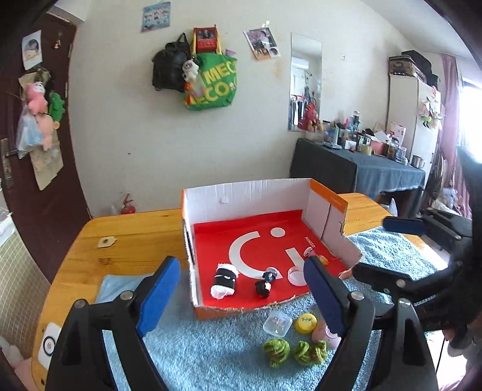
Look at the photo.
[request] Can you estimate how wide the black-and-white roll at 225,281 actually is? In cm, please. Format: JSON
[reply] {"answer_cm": 3.4}
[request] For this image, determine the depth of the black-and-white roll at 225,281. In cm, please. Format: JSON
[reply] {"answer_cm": 25.8}
